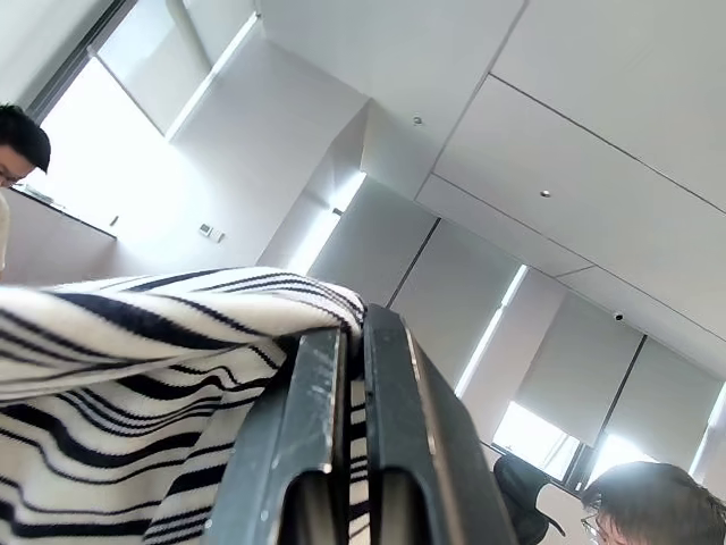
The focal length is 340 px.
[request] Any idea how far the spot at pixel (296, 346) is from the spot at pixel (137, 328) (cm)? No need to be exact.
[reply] 3
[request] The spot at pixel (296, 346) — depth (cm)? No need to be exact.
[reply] 7
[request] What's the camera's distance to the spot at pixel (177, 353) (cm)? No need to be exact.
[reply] 7
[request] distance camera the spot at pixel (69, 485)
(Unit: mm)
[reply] 90
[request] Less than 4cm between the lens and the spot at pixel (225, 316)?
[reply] No
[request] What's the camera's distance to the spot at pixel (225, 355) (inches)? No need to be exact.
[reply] 3
